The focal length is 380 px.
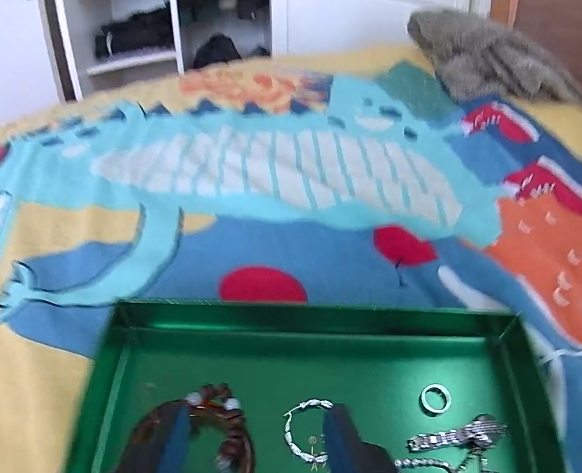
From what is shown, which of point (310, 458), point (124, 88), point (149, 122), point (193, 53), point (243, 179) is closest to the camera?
point (310, 458)

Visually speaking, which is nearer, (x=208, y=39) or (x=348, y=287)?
(x=348, y=287)

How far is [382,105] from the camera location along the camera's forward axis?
24.92 inches

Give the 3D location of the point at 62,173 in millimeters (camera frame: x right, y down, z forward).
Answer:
(-308, -102, 447)

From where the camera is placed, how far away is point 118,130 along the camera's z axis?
1.798 ft

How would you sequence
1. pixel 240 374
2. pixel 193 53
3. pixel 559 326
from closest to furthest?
pixel 240 374 → pixel 559 326 → pixel 193 53

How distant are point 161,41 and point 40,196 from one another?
109.0 cm

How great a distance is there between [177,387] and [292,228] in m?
0.17

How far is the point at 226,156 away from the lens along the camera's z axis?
44.6 centimetres

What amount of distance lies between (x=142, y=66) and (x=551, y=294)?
1.47m

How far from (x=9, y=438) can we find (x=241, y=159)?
368mm

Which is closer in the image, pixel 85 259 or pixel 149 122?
pixel 85 259

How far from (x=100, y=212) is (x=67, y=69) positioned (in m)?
1.58

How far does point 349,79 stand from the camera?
0.77 metres

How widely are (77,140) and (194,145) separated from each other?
230mm

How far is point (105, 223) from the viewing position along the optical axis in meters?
0.35

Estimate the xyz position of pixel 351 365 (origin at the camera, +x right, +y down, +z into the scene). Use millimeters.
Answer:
(41, 85, 239)

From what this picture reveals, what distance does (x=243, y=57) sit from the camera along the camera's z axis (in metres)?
1.45

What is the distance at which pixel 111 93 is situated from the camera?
0.79m

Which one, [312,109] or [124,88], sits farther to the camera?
[124,88]

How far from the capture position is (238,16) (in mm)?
1336

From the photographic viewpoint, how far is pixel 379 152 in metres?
0.47

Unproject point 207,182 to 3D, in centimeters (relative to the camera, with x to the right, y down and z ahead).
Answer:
(-8.9, -6.0, 40.0)
